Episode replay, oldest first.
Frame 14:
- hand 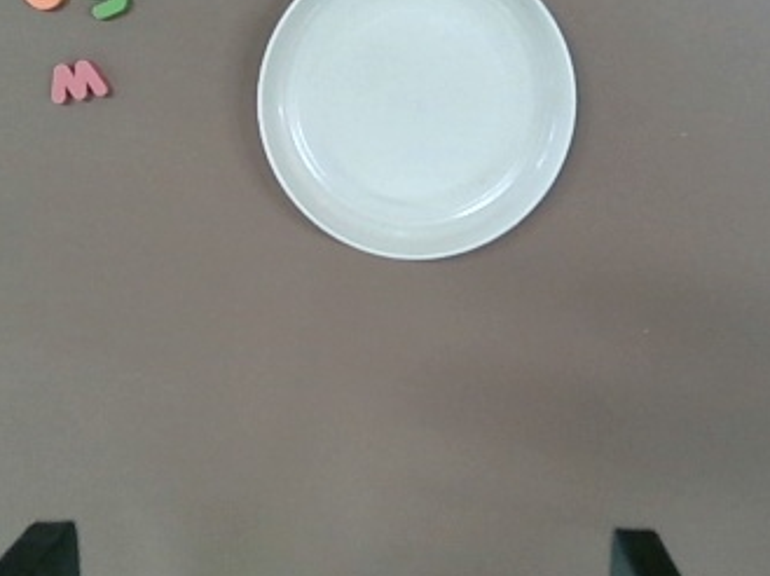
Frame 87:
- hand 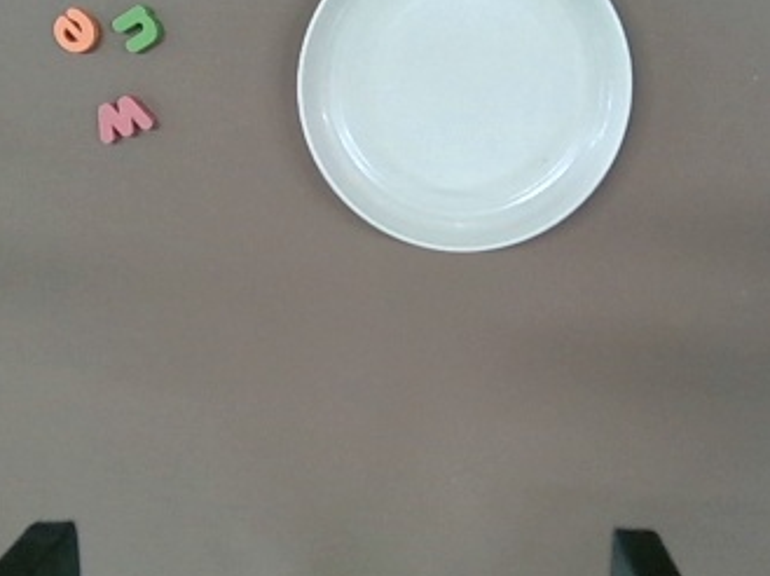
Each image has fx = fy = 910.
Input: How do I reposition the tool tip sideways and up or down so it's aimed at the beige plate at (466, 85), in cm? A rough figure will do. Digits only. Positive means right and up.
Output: [5, 10]
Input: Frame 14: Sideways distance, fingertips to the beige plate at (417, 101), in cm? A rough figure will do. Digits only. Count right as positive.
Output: 2
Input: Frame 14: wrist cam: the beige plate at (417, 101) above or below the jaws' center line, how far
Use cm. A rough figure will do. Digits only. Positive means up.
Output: 9
